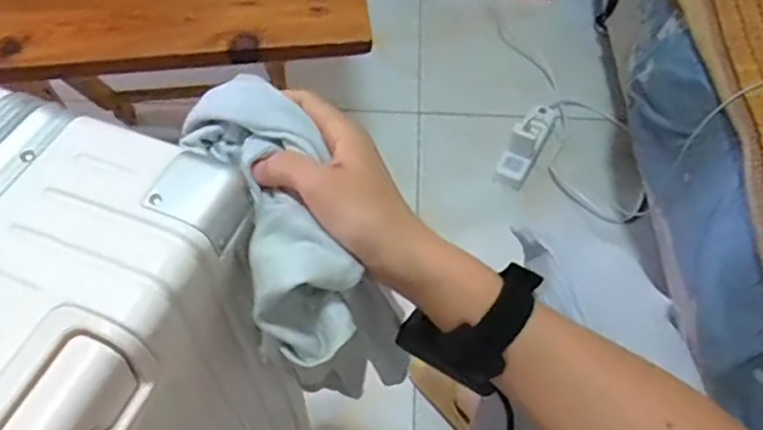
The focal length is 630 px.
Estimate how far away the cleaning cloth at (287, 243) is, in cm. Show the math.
Opposite edges: (235, 76), (358, 397)
Actual span ~ 20.1 cm
Apparent span = sqrt((358 - 235)**2 + (397 - 76)**2) = 344 px
Distance from the camera = focal length * actual span / apparent span = 630 * 20.1 / 344 = 36.8 cm
